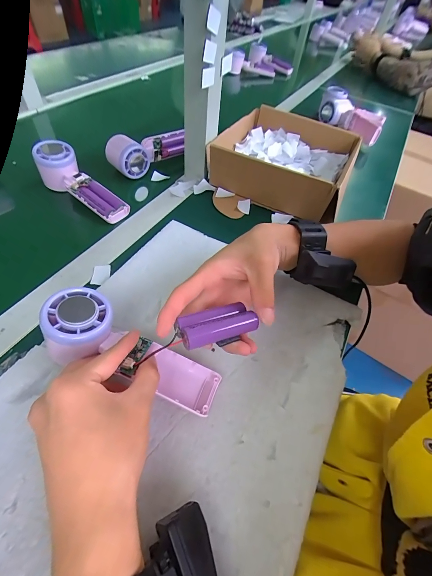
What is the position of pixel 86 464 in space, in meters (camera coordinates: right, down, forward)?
(-0.075, 0.101, 0.159)

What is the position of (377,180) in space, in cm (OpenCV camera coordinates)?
(33.4, -22.2, 57.1)

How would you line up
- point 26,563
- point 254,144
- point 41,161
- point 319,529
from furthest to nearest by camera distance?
point 254,144, point 41,161, point 319,529, point 26,563

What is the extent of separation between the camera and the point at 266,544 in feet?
0.657

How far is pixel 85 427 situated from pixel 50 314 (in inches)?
4.30

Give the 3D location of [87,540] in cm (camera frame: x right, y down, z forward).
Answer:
(-6.6, 12.9, 14.1)

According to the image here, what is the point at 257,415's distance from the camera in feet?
0.835

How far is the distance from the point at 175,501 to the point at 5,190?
52.3 centimetres

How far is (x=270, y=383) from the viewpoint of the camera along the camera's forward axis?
27.3 cm

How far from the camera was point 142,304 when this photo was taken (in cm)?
31.3

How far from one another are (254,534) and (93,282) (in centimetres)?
28.9

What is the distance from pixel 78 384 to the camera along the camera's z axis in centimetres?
18.1

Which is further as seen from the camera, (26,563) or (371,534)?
(371,534)

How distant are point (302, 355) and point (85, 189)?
375 millimetres

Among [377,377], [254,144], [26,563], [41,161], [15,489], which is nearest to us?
[26,563]

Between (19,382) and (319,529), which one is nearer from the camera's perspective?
(19,382)

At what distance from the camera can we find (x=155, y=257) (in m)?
0.359

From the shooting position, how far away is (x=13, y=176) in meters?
0.471

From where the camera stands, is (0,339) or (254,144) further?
(254,144)

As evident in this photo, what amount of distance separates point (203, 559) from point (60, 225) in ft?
1.487

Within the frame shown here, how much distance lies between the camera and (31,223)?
442 mm

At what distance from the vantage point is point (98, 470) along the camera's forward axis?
0.159m

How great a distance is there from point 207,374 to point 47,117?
2.286ft
